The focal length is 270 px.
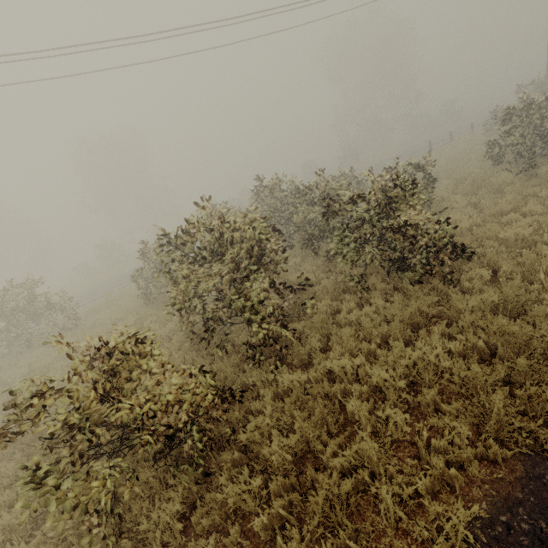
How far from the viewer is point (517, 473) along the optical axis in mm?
3133

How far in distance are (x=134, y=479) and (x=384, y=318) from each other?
5391 millimetres

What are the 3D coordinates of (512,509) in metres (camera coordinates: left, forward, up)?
(-2.52, 2.89, -2.48)

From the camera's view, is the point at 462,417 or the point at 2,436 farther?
the point at 462,417

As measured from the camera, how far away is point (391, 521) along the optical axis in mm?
3021

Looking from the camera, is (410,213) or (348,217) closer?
(410,213)

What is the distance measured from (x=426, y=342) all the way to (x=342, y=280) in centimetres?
367

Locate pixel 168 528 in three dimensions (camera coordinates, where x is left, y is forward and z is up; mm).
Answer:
(1416, 3668, -3410)

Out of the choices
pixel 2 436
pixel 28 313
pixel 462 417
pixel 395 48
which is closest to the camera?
pixel 2 436

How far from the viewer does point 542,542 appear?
2629 millimetres

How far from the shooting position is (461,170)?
14.9 meters

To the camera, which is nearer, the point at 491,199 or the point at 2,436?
the point at 2,436

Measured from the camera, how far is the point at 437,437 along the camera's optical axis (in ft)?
11.4

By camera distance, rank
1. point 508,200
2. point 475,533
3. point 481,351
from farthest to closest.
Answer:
point 508,200 → point 481,351 → point 475,533

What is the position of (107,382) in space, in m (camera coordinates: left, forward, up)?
(2.45, 4.03, -1.59)

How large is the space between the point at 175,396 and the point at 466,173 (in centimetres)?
1558

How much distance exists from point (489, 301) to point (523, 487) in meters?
2.93

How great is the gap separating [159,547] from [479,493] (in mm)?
3892

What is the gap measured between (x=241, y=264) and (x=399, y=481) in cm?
429

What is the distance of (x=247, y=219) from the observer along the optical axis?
5.93 m
